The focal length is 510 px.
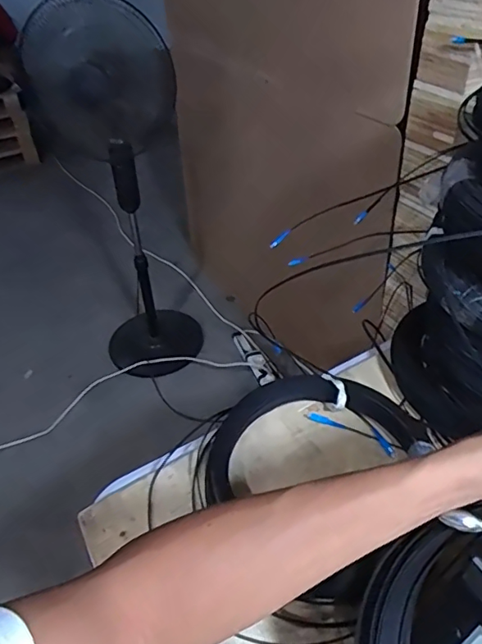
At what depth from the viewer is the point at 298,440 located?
75.8cm

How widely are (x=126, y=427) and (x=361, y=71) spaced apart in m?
1.404

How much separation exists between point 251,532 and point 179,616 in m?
0.064

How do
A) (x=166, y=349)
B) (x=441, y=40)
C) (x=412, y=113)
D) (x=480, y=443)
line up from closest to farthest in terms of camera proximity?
(x=480, y=443) < (x=441, y=40) < (x=412, y=113) < (x=166, y=349)

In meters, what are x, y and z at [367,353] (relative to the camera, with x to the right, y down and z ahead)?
(0.225, 0.055, 0.905)

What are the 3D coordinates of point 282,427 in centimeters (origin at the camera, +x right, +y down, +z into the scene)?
(6.2, 15.6, 76.6)

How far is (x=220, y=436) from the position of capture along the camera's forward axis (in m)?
0.746

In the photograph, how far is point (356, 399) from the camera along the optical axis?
746mm

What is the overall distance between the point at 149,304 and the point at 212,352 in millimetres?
394

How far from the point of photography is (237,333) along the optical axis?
2.091m

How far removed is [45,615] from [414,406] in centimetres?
61.4

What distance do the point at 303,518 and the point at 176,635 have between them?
0.103 meters

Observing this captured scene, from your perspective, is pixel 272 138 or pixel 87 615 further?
pixel 272 138

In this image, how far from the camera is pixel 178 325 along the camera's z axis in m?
2.115

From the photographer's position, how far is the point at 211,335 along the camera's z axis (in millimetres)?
2121

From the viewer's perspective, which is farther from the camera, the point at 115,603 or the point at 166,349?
the point at 166,349

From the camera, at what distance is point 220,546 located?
0.334 m

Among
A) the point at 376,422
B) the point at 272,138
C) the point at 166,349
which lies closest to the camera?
the point at 376,422

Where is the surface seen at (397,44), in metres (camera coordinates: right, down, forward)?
(0.517, -0.917, 1.632)

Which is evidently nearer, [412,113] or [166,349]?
[412,113]

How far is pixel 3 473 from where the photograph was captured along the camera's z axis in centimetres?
164.0

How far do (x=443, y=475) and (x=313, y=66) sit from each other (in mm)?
1532

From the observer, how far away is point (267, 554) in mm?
335
